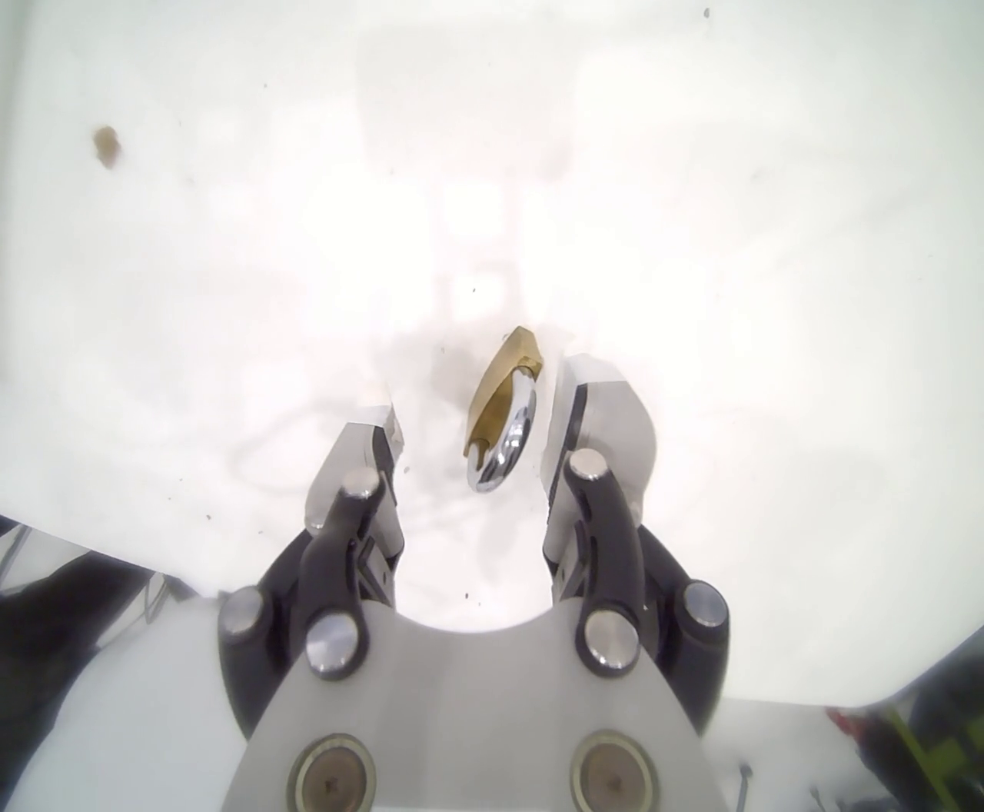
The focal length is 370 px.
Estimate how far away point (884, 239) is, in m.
0.126
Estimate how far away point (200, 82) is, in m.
0.114
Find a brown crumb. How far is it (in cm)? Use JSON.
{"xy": [108, 144], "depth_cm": 12.1}
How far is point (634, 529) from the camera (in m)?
0.073
